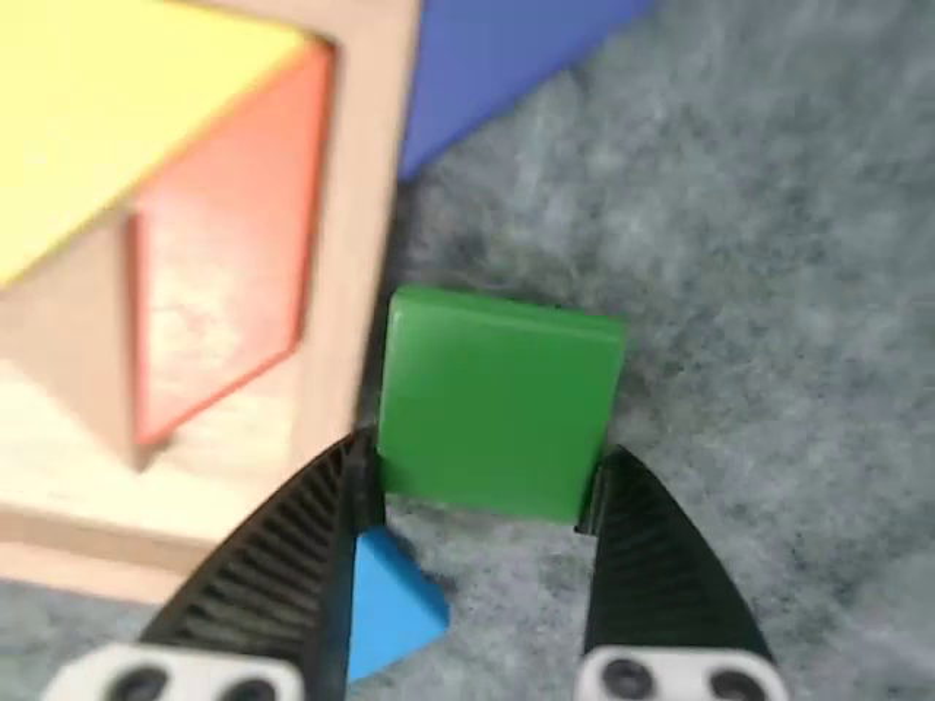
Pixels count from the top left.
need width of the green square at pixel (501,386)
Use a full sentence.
The breadth of the green square at pixel (501,386) is about 0.039 m.
